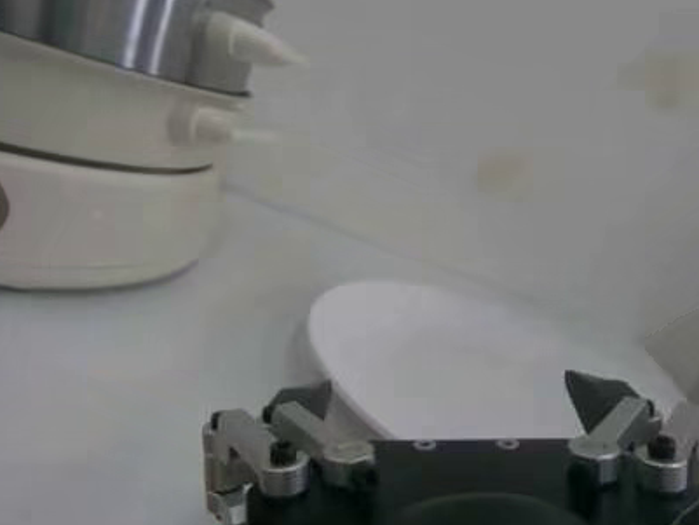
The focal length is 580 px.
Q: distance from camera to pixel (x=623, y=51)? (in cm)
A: 65.1cm
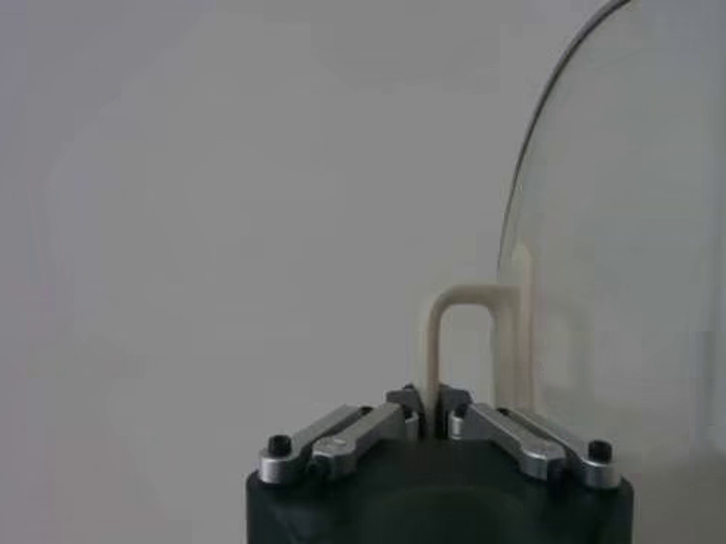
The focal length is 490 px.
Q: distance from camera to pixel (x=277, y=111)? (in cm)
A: 51.3cm
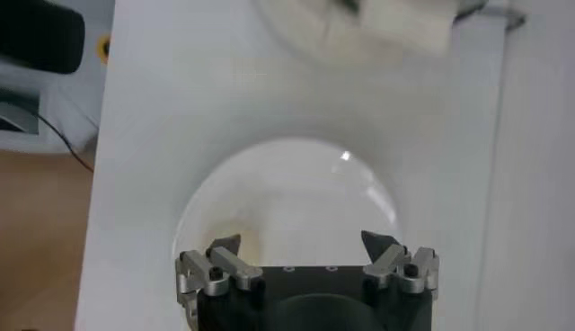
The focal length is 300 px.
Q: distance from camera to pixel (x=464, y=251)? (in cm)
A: 48.0cm
